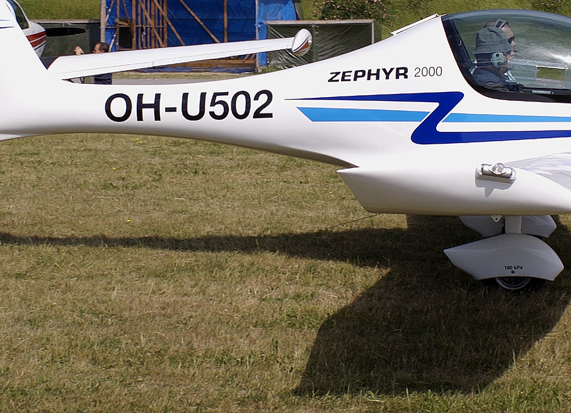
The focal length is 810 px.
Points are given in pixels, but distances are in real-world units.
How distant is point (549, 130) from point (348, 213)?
2879mm

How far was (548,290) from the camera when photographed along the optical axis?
569 centimetres

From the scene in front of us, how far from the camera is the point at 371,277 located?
6.13 meters

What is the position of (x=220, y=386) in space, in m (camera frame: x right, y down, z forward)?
(-0.34, 0.96, 4.46)

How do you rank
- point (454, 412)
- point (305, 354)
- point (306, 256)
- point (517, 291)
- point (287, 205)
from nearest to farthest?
point (454, 412), point (305, 354), point (517, 291), point (306, 256), point (287, 205)

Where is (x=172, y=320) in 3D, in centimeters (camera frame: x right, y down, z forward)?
(-72, 73, 538)

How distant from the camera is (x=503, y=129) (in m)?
5.63

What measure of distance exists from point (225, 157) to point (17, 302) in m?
5.56

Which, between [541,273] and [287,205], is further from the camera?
[287,205]

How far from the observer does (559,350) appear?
468 centimetres

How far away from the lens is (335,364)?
15.2 feet

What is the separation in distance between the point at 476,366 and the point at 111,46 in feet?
68.0

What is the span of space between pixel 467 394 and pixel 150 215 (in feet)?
14.9

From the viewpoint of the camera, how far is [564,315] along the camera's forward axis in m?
5.21

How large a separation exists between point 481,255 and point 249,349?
1837mm

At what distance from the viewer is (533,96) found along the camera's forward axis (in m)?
5.60

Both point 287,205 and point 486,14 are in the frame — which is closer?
point 486,14

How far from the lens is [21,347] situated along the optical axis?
500 centimetres

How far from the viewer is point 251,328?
5.21 meters

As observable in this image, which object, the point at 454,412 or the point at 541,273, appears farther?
the point at 541,273

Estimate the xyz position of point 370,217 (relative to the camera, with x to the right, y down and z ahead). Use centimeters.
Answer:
(85, 10, 795)

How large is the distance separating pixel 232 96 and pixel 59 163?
4940 millimetres

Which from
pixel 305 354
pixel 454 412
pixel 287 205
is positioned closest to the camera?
pixel 454 412
